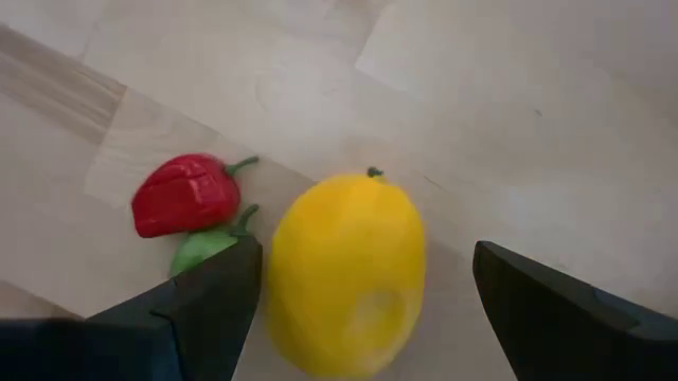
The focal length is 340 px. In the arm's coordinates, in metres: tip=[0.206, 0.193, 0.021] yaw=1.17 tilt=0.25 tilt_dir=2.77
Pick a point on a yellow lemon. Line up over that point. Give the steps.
Yellow lemon: pixel (344, 269)
Going straight down, the gripper lands at: (374, 250)
Offset right in the image ≈ -0.010 m
Offset up in the image ≈ -0.003 m
Image right, in the arm's axes = (cos(yaw), sin(yaw)) = (cos(1.17), sin(1.17)) = (0.390, 0.921)
Image up, in the arm's axes = (-sin(yaw), cos(yaw)) = (-0.921, 0.390)
Move = offset right × image right + offset up × image up = -0.010 × (0.390, 0.921) + (-0.003) × (-0.921, 0.390) = (-0.001, -0.010) m
New position = tip + move = (0.206, 0.193) + (-0.001, -0.010) = (0.205, 0.183) m
Length of the move = √((-0.001)² + (-0.010)²) = 0.010 m
Already lined up (within 0.02 m)? 0.010 < 0.02, so yes
